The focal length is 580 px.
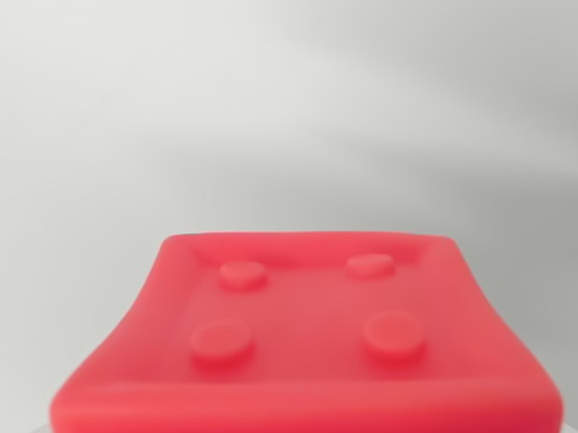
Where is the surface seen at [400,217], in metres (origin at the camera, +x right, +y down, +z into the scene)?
(0.047, 0.000, 0.239)

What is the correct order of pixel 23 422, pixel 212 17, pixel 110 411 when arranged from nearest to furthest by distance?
1. pixel 110 411
2. pixel 212 17
3. pixel 23 422

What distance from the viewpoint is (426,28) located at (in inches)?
8.60

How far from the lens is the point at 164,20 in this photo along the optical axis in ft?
0.734

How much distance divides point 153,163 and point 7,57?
2.60 inches

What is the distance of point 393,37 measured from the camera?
0.220 m

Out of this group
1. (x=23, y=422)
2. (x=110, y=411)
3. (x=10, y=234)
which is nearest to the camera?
(x=110, y=411)

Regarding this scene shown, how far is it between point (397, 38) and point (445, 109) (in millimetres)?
33

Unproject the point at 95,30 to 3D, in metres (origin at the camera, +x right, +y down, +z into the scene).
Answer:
(-0.073, -0.070, 0.226)

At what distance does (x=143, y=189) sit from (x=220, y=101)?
0.160 ft

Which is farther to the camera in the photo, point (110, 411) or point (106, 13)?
point (106, 13)

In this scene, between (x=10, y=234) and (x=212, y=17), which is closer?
(x=212, y=17)

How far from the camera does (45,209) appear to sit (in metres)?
0.247

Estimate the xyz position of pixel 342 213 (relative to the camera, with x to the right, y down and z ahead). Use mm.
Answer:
(22, -1, 241)

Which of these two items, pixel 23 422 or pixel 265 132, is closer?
pixel 265 132

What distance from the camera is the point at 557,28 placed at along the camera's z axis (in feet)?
0.707

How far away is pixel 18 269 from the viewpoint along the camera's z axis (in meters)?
0.256

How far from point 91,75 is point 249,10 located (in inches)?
2.60

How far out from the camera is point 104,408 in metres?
0.067

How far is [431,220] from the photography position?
0.784 feet

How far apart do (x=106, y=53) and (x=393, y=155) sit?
11.8 cm

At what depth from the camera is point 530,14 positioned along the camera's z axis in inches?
8.46

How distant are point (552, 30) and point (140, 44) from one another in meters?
0.156
